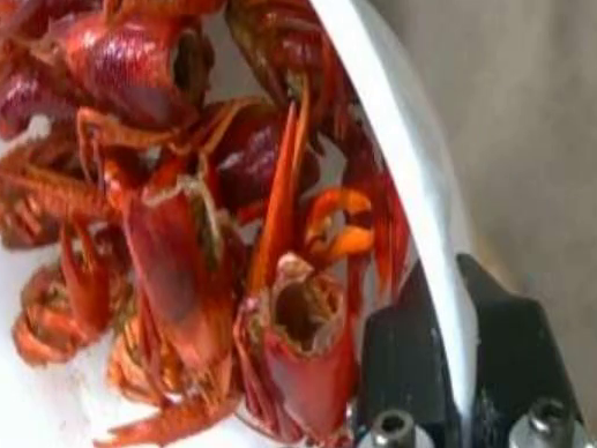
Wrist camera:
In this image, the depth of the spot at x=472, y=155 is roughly 49 inches.
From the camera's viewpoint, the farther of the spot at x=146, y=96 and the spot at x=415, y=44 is the spot at x=415, y=44.
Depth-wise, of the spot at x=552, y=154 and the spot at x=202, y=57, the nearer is the spot at x=202, y=57.
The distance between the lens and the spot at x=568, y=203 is 41 inches.
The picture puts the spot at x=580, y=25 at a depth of 40 inches.
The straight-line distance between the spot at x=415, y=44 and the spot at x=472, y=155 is 10 inches.
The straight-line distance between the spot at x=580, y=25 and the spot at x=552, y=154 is 8 inches.
